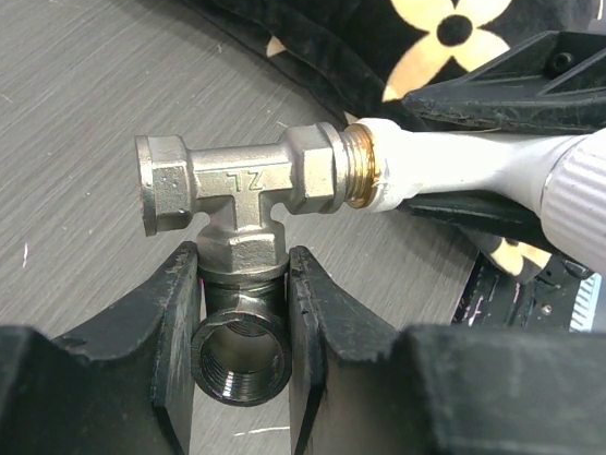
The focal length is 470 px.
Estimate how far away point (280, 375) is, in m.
0.127
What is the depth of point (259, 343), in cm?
13.2
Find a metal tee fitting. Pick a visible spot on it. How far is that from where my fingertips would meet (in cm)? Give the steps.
Where the fingertips would meet: pixel (240, 252), depth ≈ 14.9 cm
Metal tee fitting: pixel (307, 174), depth ≈ 12.3 cm
Ahead = object depth - fingertip depth = 12.3 - 14.9 = -2.6 cm
Right of the fingertips ≈ 1.8 cm
Down from the fingertips ≈ -2.4 cm
Distance = √(ahead² + right² + down²) = √((-2.6)² + 1.8² + (-2.4)²) = 4.0 cm
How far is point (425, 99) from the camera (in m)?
0.139
